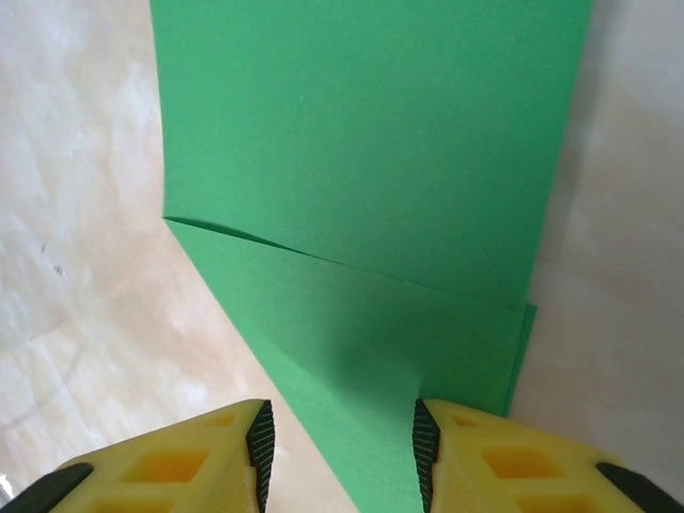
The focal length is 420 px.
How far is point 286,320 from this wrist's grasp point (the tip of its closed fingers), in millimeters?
28

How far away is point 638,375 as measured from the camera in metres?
0.073

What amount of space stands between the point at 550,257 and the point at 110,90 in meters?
0.119

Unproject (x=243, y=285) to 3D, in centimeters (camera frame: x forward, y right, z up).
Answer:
(11.0, -2.6, -0.6)

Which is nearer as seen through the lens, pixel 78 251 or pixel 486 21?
pixel 486 21

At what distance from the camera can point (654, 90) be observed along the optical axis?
0.063 meters

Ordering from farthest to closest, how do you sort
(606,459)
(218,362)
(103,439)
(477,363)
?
(103,439)
(218,362)
(477,363)
(606,459)

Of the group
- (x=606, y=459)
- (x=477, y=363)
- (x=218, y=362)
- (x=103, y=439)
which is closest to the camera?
(x=606, y=459)

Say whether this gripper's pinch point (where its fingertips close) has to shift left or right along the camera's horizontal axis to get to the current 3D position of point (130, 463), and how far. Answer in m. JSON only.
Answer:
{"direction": "left", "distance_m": 0.034}

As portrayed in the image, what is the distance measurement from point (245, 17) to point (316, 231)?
4.9 cm

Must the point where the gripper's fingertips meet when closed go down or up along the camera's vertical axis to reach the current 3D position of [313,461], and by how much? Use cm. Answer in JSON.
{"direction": "down", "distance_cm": 2.0}

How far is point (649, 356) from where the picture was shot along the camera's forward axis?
7.2cm

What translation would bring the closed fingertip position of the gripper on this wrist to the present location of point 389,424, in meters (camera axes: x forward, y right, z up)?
(0.006, 0.011, -0.003)

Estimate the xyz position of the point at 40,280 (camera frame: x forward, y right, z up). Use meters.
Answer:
(0.158, -0.115, -0.007)

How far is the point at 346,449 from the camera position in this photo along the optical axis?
109 mm

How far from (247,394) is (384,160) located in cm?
7.8

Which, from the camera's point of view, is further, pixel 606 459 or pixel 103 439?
pixel 103 439

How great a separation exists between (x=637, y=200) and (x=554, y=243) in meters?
0.014

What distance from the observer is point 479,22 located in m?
0.070

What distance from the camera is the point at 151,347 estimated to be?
5.38 inches

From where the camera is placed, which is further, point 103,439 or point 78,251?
point 103,439

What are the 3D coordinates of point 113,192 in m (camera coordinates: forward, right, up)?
(0.126, -0.069, 0.021)

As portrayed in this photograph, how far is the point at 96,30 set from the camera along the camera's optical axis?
11.2cm

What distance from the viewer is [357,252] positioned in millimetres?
92

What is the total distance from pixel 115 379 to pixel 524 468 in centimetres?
13.9

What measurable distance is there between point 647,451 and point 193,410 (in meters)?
0.120

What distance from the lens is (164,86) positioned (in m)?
0.106
